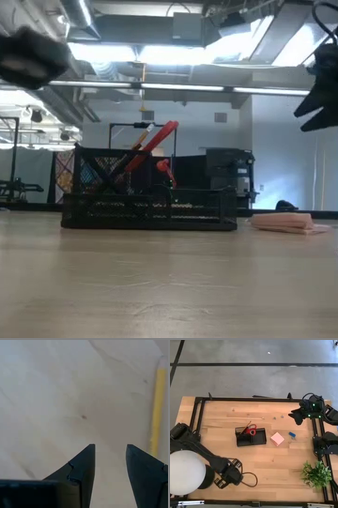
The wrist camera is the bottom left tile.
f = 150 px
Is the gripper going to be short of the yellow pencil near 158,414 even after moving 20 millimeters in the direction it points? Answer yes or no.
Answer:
yes
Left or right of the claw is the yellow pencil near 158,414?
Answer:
right
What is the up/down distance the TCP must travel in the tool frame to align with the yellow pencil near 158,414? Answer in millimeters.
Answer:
up by 13 millimeters
